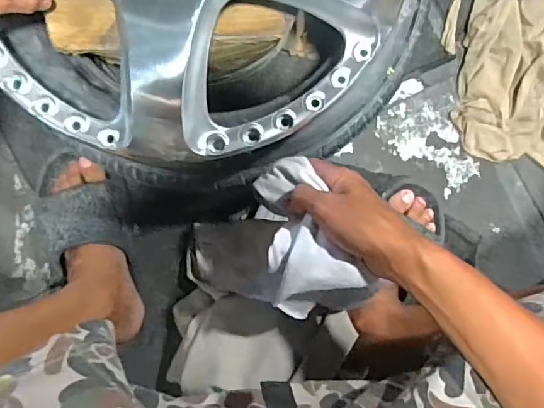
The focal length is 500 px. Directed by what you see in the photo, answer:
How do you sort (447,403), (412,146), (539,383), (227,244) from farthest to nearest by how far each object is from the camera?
(412,146) → (227,244) → (447,403) → (539,383)

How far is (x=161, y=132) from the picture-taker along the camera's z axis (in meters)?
0.545

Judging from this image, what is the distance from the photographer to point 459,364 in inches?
15.96

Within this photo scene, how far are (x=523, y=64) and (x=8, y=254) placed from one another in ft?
2.444

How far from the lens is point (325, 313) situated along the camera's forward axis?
60.8 centimetres

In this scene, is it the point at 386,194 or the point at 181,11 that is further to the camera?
the point at 386,194

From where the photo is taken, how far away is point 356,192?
0.428 metres

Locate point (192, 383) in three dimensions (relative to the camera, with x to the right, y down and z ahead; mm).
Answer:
(-90, 206, 622)

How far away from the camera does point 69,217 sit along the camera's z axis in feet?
2.057

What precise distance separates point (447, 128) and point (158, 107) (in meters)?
0.403

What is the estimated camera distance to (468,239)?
0.695 metres

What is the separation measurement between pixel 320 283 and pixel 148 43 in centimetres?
25.7

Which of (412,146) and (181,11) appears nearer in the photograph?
(181,11)

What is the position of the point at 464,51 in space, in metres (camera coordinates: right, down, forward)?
(0.279, -0.220, 0.683)

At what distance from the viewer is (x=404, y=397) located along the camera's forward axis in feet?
1.268

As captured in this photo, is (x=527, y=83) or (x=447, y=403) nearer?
(x=447, y=403)

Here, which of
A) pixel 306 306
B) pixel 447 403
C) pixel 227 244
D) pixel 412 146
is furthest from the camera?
pixel 412 146

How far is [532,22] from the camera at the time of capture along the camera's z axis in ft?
2.115

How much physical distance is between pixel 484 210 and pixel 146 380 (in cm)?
51.8

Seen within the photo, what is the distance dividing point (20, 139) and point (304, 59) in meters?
0.403

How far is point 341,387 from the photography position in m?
0.462

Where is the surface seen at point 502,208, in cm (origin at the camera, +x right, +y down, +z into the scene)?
(33.0, 0.4, 70.3)

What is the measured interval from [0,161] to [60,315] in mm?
273
